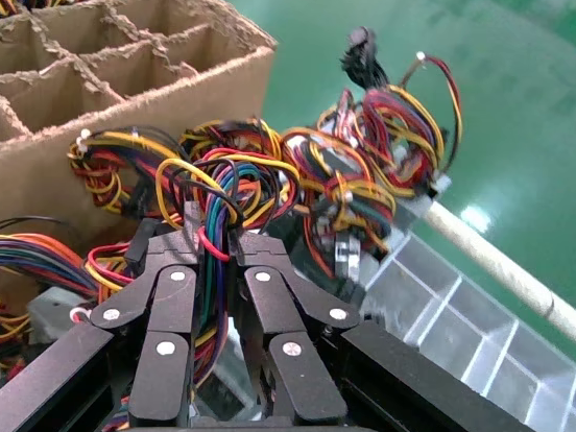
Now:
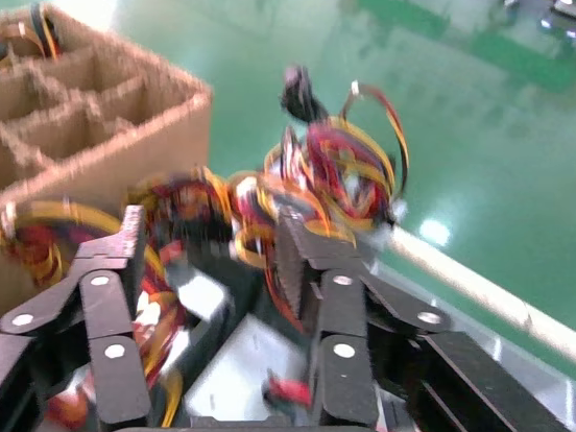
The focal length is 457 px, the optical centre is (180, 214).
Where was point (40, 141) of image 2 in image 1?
[108, 76]
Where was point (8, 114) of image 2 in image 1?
[81, 47]
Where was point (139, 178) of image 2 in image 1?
[197, 123]
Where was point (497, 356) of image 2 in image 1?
[511, 336]
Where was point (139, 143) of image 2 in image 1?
[201, 87]
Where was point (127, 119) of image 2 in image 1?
[191, 65]
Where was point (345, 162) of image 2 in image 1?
[397, 130]
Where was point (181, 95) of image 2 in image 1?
[244, 46]
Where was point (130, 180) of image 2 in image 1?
[189, 121]
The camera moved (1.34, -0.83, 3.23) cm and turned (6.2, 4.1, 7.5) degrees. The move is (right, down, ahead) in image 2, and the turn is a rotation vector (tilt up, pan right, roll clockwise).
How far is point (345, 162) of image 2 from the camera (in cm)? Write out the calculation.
Match in image 1: (397, 130)
Lens distortion: small
With the camera's turn undone = (397, 130) rotated by (-6.2, -4.1, -7.5) degrees = (346, 158)
Disparity in y = 158 − 162 = -4 px, too small to triangulate
Depth ≈ 40.1 cm
